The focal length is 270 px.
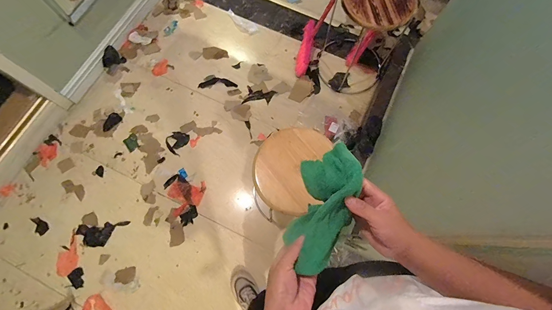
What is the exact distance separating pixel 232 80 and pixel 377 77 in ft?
2.575

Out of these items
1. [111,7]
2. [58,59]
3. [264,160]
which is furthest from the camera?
[111,7]

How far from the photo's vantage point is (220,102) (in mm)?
1385

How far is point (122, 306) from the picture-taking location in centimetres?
109.5

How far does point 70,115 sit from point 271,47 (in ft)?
3.591

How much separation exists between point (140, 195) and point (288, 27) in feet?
3.948

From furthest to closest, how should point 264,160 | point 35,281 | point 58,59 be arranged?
point 58,59 > point 35,281 > point 264,160

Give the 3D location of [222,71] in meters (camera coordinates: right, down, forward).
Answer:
(-0.290, -0.455, 1.461)

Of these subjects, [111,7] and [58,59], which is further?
[111,7]

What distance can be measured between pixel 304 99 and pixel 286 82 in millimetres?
137

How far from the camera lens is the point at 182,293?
1.123 metres

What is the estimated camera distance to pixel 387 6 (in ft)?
3.467

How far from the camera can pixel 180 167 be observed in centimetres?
127.5

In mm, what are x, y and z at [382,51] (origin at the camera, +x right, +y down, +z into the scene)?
(591, -577, 1491)

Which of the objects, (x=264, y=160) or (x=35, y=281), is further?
(x=35, y=281)

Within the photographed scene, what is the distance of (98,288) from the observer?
1.113m

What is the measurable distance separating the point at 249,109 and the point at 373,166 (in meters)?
0.663

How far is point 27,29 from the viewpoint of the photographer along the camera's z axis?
1085 millimetres

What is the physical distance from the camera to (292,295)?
0.350m

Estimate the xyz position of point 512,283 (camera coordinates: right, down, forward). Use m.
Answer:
(0.286, 0.155, 0.325)

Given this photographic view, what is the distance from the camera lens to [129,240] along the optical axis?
3.856ft

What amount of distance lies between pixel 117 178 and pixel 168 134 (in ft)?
0.996
